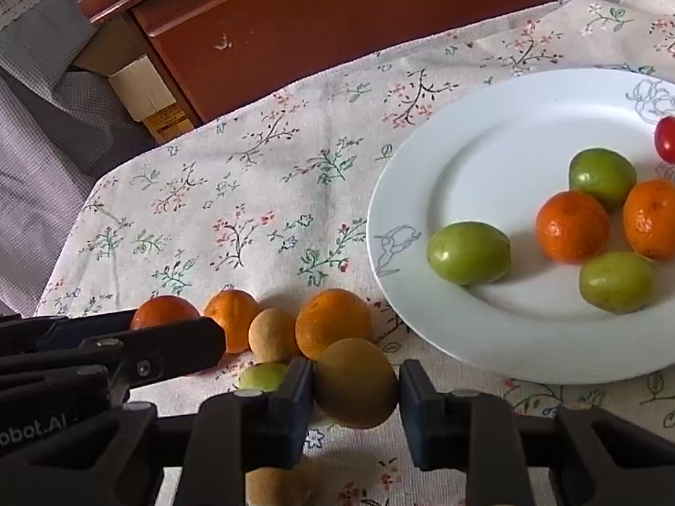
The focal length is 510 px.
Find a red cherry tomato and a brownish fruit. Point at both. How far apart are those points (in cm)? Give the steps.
Red cherry tomato: at (670, 136), depth: about 21.5 cm
Brownish fruit: at (353, 376), depth: about 13.5 cm
Offset in the image plane: about 18.2 cm
Depth offset = 21.5 - 13.5 = 8.0 cm
Straight-line distance = sqrt(offset in the image plane^2 + depth offset^2) = sqrt(18.2^2 + 8.0^2) = 19.9 cm
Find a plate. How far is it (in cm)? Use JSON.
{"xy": [498, 149], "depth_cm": 27.7}
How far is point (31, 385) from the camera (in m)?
0.097
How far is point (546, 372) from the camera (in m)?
0.176
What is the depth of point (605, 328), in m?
0.181
